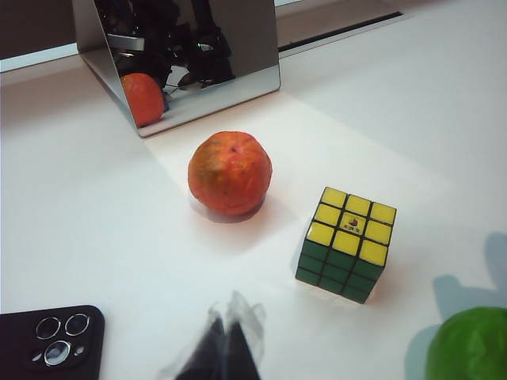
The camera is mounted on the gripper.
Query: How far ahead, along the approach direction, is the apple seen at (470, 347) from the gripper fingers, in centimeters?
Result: 8.8cm
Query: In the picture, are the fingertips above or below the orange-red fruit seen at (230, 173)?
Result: below
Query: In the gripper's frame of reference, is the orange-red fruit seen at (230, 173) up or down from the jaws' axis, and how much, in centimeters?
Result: down: 4.8cm
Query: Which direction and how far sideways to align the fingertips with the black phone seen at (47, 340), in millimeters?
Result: left: 137mm
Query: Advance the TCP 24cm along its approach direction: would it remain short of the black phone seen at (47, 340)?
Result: no
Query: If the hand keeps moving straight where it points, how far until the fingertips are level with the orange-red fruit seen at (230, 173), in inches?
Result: 7.7in
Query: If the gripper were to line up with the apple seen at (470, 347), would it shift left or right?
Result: right
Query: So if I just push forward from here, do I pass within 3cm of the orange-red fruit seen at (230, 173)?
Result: no
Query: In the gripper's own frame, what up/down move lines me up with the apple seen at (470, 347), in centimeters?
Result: down: 11.8cm
